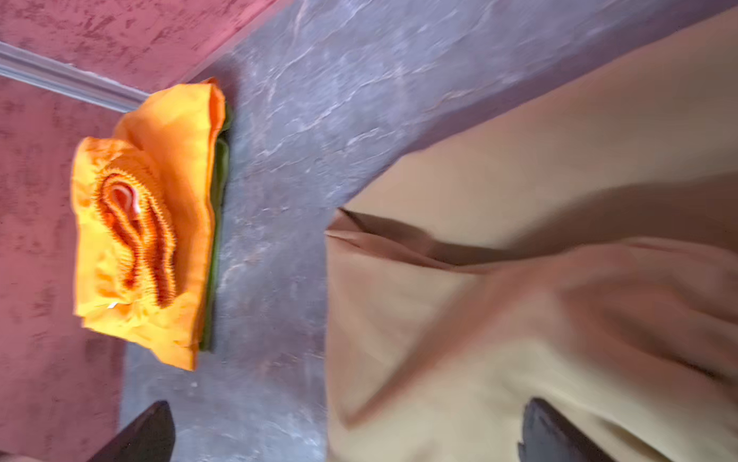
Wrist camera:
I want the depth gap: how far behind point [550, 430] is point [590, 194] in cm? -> 8.6
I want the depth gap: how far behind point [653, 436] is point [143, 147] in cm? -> 31.2
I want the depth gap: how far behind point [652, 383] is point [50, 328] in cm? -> 41.0
